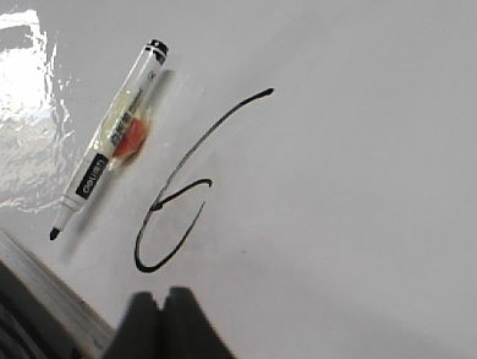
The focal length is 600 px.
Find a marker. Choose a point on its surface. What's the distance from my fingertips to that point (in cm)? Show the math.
Where the fingertips would meet: pixel (164, 336), depth ≈ 11.7 cm
Marker: pixel (144, 72), depth ≈ 36.8 cm
Ahead = object depth - fingertip depth = 36.8 - 11.7 = 25.1 cm
Right of the fingertips ≈ -1.1 cm
Down from the fingertips ≈ -9.4 cm
Distance = √(ahead² + right² + down²) = √(25.1² + (-1.1)² + (-9.4)²) = 26.8 cm
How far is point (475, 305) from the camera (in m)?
0.21
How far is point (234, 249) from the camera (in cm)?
28.7
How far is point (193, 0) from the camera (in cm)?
41.2
